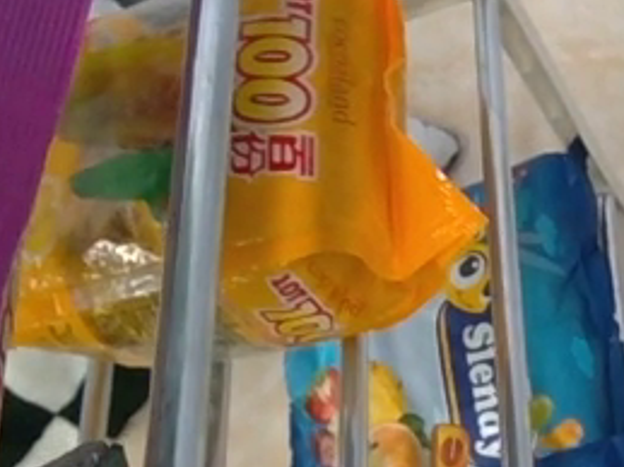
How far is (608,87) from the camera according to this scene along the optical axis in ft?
1.944

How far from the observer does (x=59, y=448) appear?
0.639 metres

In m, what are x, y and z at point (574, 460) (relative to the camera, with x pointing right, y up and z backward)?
(0.112, -0.097, -0.429)

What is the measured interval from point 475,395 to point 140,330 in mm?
180

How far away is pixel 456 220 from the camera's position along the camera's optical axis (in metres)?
0.311

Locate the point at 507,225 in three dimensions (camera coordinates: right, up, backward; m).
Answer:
(0.068, 0.003, -0.355)

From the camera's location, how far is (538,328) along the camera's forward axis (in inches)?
18.39

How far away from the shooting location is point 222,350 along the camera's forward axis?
35.3 centimetres

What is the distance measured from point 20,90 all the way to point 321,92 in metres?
0.154

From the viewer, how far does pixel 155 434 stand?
0.172 metres

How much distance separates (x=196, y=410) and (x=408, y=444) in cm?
31.7

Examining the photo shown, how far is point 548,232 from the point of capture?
19.35 inches

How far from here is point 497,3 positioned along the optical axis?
41.2cm

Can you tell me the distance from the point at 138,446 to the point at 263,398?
86mm

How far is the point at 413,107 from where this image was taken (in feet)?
2.170

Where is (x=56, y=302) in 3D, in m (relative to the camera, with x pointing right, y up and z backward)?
(-0.080, -0.023, -0.344)

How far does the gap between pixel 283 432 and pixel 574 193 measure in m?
0.220
